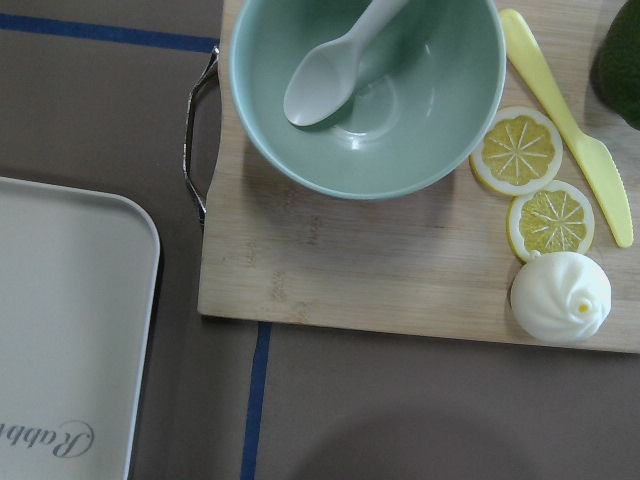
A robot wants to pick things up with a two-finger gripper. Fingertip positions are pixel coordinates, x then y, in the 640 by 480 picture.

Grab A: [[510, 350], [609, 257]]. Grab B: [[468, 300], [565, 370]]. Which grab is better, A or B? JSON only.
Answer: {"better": "A", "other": "slips"}

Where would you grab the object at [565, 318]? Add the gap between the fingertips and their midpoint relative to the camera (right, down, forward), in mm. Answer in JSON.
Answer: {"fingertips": [[529, 352], [569, 234]], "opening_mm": 81, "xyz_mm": [148, 36, 300]}

